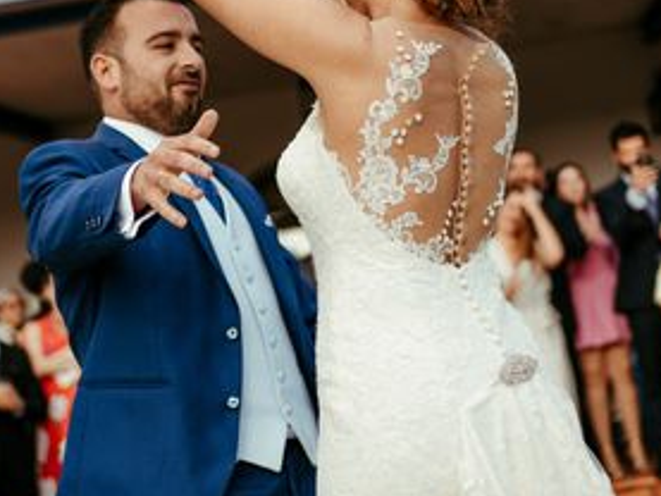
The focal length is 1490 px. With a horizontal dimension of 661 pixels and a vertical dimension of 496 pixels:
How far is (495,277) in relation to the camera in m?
2.53

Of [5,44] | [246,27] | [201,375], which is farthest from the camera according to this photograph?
[5,44]

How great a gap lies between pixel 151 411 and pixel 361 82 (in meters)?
0.78

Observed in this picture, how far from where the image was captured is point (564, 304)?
8.61 m

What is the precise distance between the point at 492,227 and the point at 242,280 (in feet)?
1.88

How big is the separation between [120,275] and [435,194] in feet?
2.29

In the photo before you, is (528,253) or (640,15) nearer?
(528,253)

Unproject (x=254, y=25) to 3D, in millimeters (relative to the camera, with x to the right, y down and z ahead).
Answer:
(-118, -346, 2290)

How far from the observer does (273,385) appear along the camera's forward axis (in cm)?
280

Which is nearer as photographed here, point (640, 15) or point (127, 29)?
point (127, 29)

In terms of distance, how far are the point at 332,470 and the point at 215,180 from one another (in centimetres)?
80

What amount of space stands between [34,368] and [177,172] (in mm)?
5897

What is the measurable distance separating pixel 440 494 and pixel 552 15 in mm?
9288

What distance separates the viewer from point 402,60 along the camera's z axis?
7.74 ft

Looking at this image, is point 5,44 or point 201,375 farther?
point 5,44

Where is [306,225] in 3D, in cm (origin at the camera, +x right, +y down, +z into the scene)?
(-4, -4, 250)

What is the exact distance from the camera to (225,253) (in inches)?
113

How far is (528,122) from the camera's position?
39.9 ft

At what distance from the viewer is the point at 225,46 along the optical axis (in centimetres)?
1054

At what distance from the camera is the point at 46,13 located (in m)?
9.06

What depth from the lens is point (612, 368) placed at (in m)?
8.57

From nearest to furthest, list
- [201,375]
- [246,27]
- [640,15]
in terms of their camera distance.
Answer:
[246,27]
[201,375]
[640,15]

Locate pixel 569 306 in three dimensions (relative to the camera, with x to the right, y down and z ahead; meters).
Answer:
(1.39, 0.34, 8.63)
